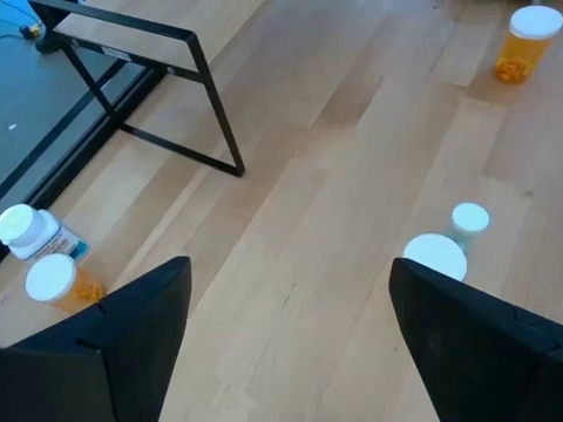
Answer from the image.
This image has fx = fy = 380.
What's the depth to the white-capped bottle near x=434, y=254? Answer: 0.286 meters.
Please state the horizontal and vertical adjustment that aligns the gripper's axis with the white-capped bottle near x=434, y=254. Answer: Right: 0.124 meters, then down: 0.071 meters.
